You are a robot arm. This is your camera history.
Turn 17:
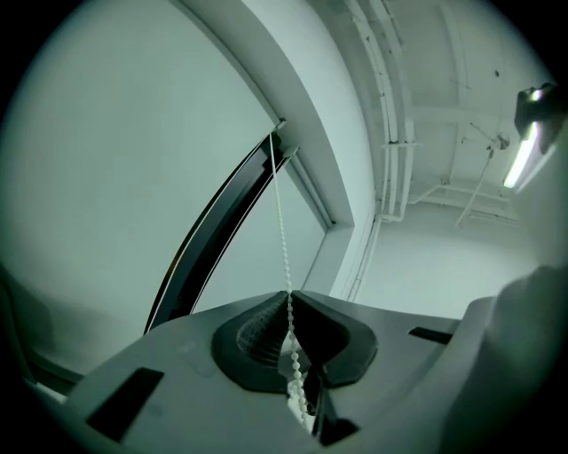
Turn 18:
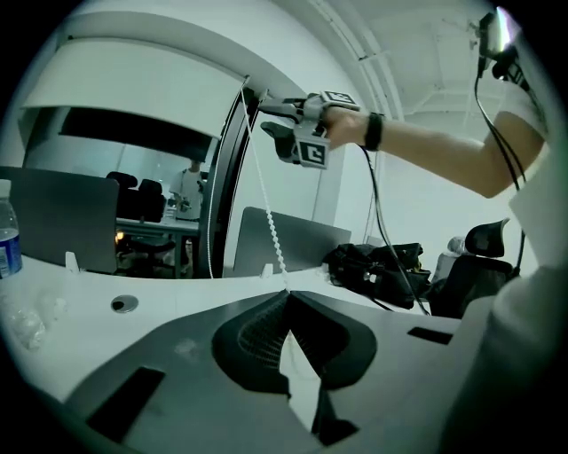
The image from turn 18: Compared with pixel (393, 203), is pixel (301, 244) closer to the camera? yes
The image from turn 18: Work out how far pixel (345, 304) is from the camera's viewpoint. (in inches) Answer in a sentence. The z-distance from the camera to pixel (345, 304) is 3 inches.
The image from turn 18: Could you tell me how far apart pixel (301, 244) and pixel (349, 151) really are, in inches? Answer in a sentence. In the real scene, pixel (301, 244) and pixel (349, 151) are separated by 39 inches, point to point.
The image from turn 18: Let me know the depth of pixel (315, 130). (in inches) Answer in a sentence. The photo places pixel (315, 130) at a depth of 7 inches.
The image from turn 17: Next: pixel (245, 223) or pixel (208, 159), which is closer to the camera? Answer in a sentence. Measured from the camera, the closer of pixel (245, 223) and pixel (208, 159) is pixel (208, 159).
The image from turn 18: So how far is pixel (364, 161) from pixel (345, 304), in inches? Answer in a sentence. Between pixel (364, 161) and pixel (345, 304), the distance is 69 inches.
